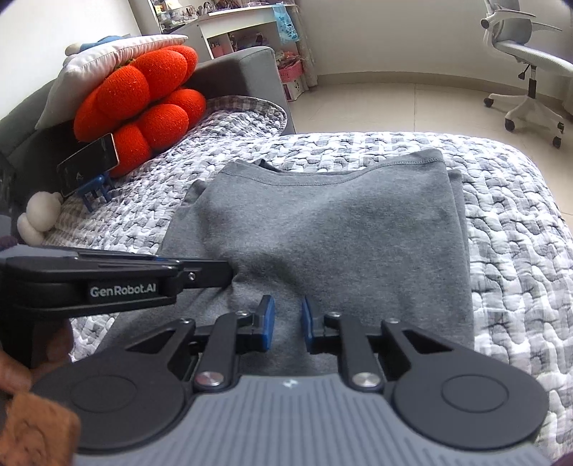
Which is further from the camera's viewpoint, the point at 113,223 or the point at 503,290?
the point at 113,223

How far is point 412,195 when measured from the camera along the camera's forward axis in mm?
189

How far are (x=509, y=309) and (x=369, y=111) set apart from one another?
149.2cm

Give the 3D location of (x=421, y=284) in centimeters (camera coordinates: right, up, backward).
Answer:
(8.4, -2.9, -15.2)

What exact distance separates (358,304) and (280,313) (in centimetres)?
4.9

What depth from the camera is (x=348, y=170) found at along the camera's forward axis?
11.09 inches

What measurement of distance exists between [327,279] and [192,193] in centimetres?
21.8

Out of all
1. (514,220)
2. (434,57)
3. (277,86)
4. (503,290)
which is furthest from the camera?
(434,57)

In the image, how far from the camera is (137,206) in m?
0.36

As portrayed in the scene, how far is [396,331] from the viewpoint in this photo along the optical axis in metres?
0.08

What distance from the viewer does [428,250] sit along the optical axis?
0.16 meters

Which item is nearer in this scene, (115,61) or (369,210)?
(369,210)

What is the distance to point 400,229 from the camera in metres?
0.18

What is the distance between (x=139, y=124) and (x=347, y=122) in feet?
3.65

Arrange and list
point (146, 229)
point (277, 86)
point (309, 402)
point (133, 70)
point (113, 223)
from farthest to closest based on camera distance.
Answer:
point (277, 86) > point (133, 70) > point (113, 223) > point (146, 229) > point (309, 402)

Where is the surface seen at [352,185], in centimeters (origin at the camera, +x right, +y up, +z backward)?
(5.5, 4.5, -22.2)

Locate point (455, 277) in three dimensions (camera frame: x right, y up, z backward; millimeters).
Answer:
(107, -25, -145)

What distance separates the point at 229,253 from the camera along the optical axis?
20.1 centimetres

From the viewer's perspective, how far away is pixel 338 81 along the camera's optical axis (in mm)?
1838

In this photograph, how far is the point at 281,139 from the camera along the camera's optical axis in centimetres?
39.6

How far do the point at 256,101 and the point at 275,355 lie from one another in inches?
24.99

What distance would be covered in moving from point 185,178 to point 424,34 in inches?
77.25
